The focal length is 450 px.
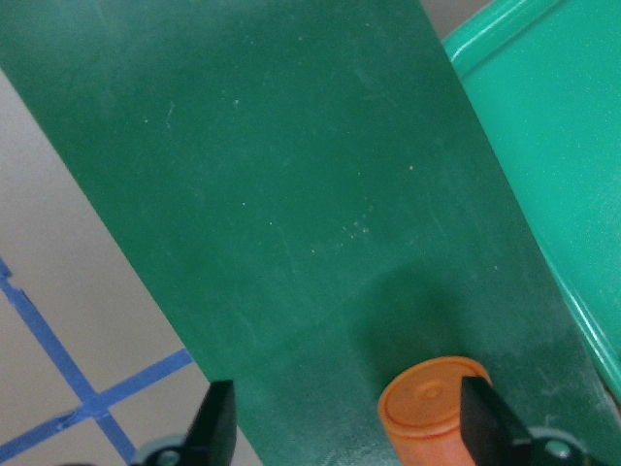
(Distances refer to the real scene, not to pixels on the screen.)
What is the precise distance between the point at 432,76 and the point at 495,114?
3.40 inches

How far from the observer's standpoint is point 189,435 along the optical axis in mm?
116

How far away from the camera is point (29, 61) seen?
169 mm

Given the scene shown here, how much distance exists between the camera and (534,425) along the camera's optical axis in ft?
0.681

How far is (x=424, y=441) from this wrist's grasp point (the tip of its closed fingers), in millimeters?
36

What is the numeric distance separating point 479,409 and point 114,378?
8.28 inches

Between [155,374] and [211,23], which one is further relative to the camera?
[155,374]

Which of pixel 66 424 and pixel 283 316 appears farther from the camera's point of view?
pixel 66 424

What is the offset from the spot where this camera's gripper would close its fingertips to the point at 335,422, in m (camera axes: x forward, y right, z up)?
(0.041, -0.002, -0.027)

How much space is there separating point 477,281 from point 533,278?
0.024 meters

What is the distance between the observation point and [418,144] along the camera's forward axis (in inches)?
7.21

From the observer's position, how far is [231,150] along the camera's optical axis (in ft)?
0.588

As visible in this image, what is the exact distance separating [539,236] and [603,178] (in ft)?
0.161

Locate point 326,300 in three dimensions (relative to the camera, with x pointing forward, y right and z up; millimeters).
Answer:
(192, 6, -29)

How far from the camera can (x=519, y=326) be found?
19.9 centimetres

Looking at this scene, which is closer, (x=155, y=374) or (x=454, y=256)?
(x=454, y=256)

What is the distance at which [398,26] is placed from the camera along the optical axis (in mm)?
175

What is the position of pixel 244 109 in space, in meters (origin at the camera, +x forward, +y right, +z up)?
(0.177, -0.027, 0.049)

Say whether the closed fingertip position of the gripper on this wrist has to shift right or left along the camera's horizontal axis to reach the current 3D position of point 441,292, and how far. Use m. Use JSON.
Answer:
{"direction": "right", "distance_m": 0.044}

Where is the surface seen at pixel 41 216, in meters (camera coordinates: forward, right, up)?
(0.243, -0.147, 0.009)

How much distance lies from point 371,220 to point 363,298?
0.110 feet

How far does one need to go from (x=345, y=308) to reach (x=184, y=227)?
0.075 m

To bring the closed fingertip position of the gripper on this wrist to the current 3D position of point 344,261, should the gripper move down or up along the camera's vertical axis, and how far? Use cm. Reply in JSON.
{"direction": "up", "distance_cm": 4.6}

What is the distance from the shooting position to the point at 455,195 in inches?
7.38

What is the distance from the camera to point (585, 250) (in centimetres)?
26.4
